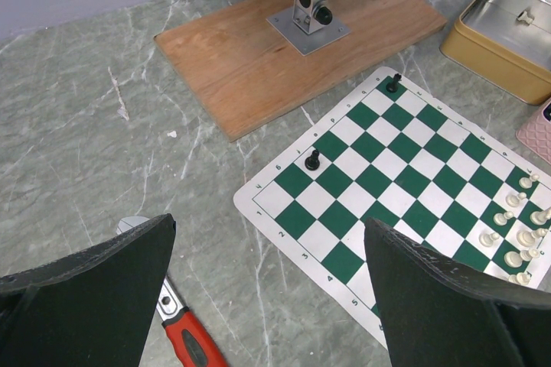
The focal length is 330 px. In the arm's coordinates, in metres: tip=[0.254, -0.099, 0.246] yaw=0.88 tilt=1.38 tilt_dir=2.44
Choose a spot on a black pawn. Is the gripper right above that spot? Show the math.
Black pawn: at (312, 164)
Where the gripper would land: (260, 303)
Gap right in the picture ≈ 0.059 m
Gap up in the picture ≈ 0.170 m
Picture right, in the arm's axes = (cos(yaw), sin(yaw)) = (cos(0.88), sin(0.88)) = (0.637, 0.771)
Picture up, in the arm's axes = (-sin(yaw), cos(yaw)) = (-0.771, 0.637)
Move = gap right × picture right + gap up × picture up = 0.059 × (0.637, 0.771) + 0.170 × (-0.771, 0.637) = (-0.093, 0.154) m
New position = tip + move = (0.254, -0.099) + (-0.093, 0.154) = (0.161, 0.055) m
Length of the move = √((-0.093)² + 0.154²) = 0.180 m
Lined up (within 0.02 m)? 0.180 ≥ 0.02, so no
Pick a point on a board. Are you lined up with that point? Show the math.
Board: at (416, 171)
Where the gripper would land: (260, 303)
Gap right in the picture ≈ 0.201 m
Gap up in the picture ≈ 0.170 m
Picture right, in the arm's axes = (cos(yaw), sin(yaw)) = (cos(0.88), sin(0.88)) = (0.637, 0.771)
Picture up, in the arm's axes = (-sin(yaw), cos(yaw)) = (-0.771, 0.637)
Move = gap right × picture right + gap up × picture up = 0.201 × (0.637, 0.771) + 0.170 × (-0.771, 0.637) = (-0.003, 0.263) m
New position = tip + move = (0.254, -0.099) + (-0.003, 0.263) = (0.251, 0.164) m
Length of the move = √((-0.003)² + 0.263²) = 0.263 m
Lined up (within 0.02 m)? 0.263 ≥ 0.02, so no
